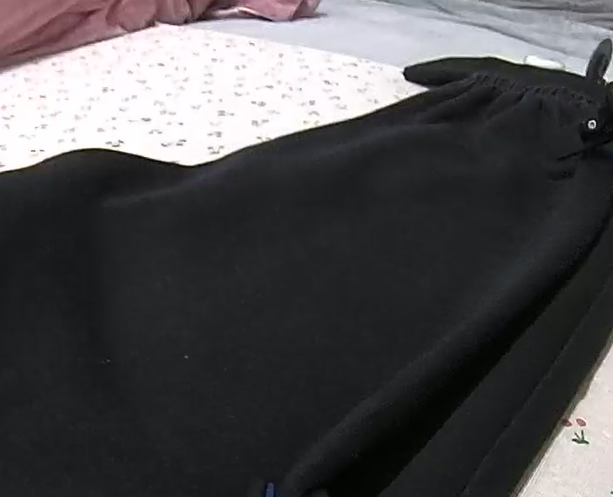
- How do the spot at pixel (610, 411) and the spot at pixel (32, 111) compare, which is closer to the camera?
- It's the spot at pixel (610, 411).
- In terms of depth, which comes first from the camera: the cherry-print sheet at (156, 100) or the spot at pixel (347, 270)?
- It's the spot at pixel (347, 270).
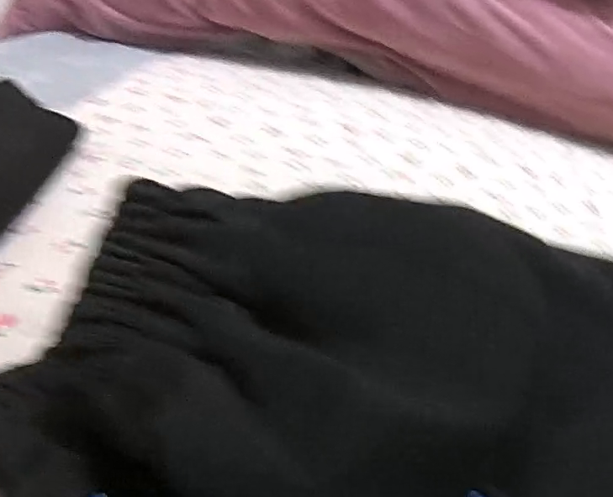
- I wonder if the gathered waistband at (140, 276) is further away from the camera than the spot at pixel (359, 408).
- Yes.
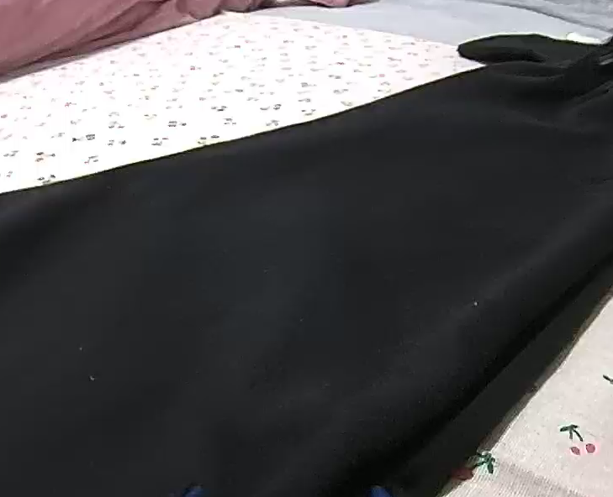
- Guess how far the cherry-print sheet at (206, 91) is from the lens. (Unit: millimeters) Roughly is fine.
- That's 524 mm.
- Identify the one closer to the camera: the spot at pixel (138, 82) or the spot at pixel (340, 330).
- The nearer one is the spot at pixel (340, 330).
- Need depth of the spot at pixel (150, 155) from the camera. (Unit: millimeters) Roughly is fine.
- 379 mm.
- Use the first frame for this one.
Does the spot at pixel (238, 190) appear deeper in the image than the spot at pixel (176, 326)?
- Yes.
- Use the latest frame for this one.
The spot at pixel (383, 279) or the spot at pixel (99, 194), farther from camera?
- I'd go with the spot at pixel (99, 194).
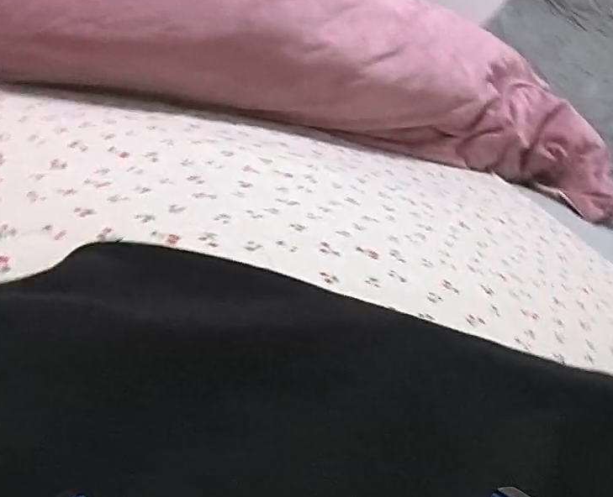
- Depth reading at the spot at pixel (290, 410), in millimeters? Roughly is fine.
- Somewhere near 234 mm.
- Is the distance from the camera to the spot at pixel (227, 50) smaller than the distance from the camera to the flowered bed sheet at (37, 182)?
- No.
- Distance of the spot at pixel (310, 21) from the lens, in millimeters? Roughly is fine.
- I'd estimate 685 mm.
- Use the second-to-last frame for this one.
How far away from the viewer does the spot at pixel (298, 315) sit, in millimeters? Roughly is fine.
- Approximately 212 mm.
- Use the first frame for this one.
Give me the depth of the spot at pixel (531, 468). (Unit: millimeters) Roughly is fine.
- 160 mm.
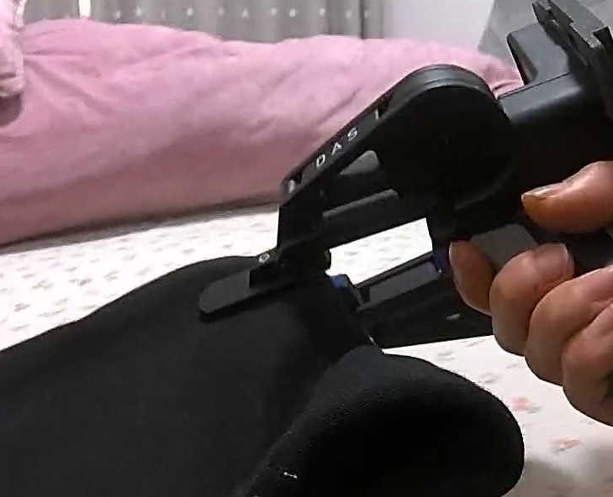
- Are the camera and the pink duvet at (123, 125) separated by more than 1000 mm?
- No.
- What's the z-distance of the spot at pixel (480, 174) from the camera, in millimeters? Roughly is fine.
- Around 194 mm.
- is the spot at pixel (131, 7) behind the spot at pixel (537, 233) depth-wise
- Yes.
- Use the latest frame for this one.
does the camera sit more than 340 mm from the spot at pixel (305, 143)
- Yes.
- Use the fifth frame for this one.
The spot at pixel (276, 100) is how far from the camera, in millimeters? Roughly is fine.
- I'd say 760 mm.
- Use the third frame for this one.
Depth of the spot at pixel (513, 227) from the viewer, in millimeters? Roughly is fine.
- 268 mm.
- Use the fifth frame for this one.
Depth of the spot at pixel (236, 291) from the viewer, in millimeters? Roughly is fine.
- I'd say 246 mm.
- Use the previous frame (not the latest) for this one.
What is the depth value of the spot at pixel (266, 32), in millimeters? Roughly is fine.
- About 645 mm.
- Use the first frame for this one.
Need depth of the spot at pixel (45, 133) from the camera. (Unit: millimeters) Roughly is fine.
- It's about 416 mm away.
